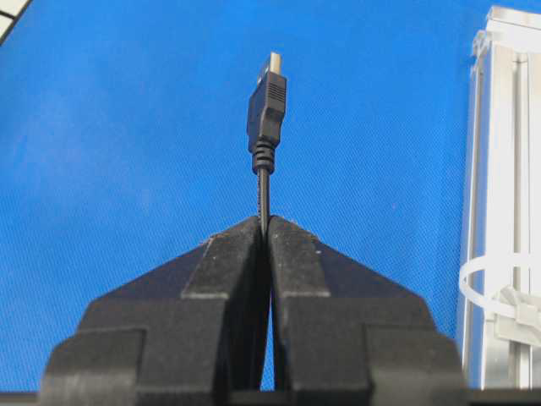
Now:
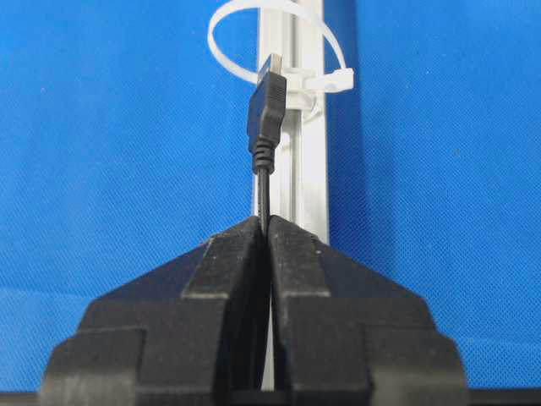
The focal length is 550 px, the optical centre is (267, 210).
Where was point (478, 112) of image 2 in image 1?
out of view
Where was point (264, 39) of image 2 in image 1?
[490, 249]
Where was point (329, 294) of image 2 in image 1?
on the gripper
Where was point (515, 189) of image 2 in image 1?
out of view
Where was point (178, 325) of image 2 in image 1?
on the gripper
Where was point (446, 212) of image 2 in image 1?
out of view
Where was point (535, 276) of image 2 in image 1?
out of view
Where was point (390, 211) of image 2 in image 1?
out of view
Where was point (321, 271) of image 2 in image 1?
on the gripper
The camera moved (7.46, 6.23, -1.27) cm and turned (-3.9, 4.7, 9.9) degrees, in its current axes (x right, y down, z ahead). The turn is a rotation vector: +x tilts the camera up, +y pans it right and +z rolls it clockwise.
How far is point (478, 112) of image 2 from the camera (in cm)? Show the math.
Same point in image 1: out of view, so can't triangulate
Depth by eye ~ 26.9 cm
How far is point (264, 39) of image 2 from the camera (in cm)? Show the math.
Same point in image 1: (490, 249)
Lens distortion: small
With the camera's turn undone = (490, 249) rotated by (3.9, -4.7, -9.9) degrees = (439, 177)
Disparity in x = 439 - 264 = 175 px
Pixels from centre = 439 - 267 = 172 px
Depth = (focal length * move right - pixels from centre * move ahead) / disparity = (550 * 7.46 - 172 * (-1.27)) / 175 = (4103 - (-218.44)) / 175 = 4321.44 / 175 = 24.7 cm
